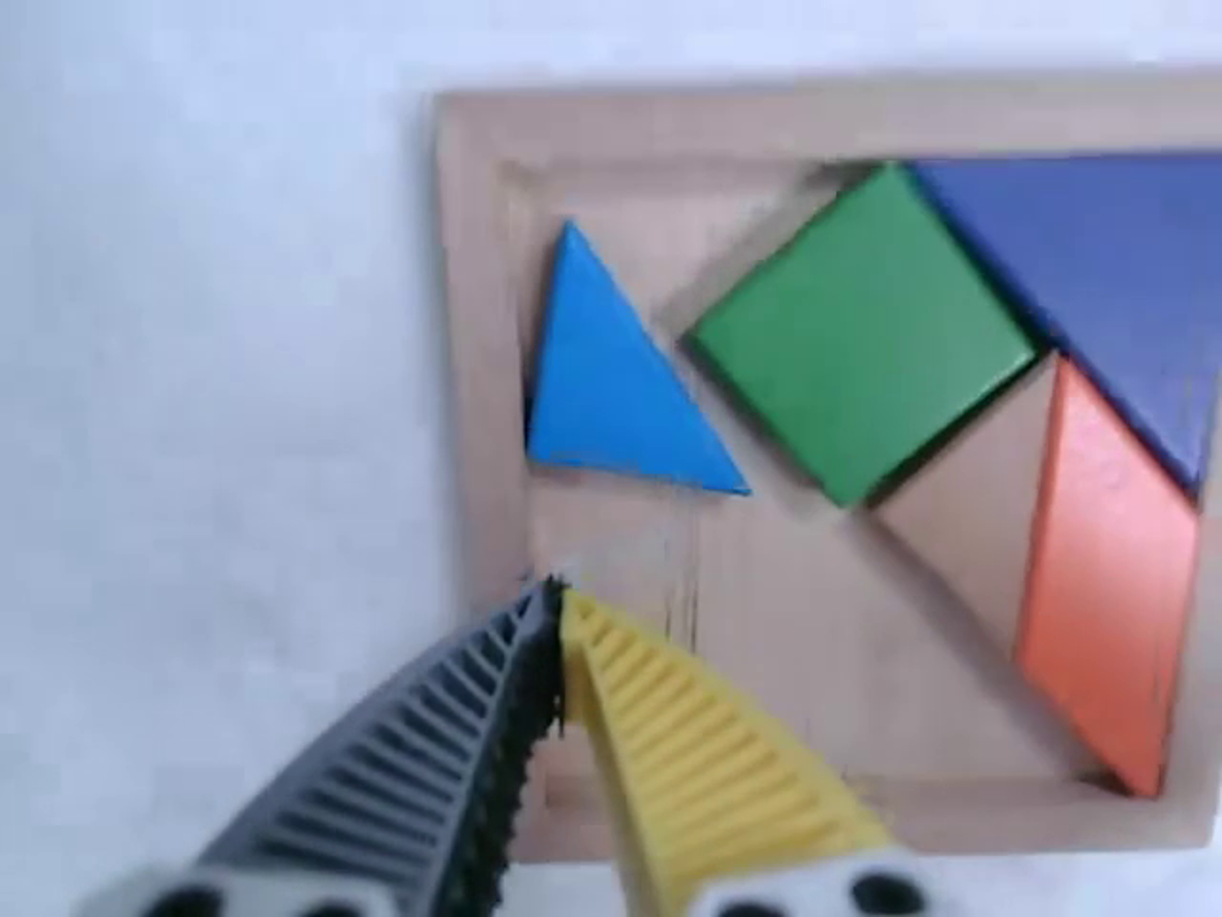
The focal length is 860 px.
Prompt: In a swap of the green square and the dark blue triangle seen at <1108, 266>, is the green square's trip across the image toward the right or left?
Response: right

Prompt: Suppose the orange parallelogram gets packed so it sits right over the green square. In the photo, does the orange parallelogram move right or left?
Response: left

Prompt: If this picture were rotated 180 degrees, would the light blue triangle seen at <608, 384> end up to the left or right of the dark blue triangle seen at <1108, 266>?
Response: right

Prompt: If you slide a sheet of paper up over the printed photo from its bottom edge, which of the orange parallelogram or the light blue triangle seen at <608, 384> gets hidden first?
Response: the orange parallelogram

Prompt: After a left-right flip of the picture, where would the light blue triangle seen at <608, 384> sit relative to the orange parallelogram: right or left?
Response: right

